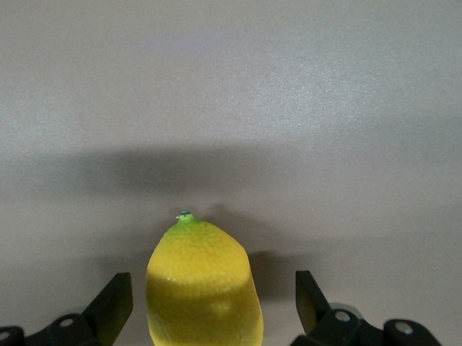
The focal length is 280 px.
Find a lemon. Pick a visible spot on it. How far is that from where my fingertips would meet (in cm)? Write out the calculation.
Where the fingertips would meet: pixel (214, 275), depth ~ 16.4 cm
Lemon: pixel (203, 298), depth ~ 12.5 cm
Forward = object depth - fingertip depth = 12.5 - 16.4 = -3.9 cm
Right of the fingertips ~ -0.2 cm
Down from the fingertips ~ -0.4 cm
Straight-line distance = sqrt(forward**2 + right**2 + down**2) = sqrt((-3.9)**2 + (-0.2)**2 + (-0.4)**2) = 3.9 cm
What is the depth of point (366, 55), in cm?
16.0
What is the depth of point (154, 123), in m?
0.168
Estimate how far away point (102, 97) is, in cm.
16.6
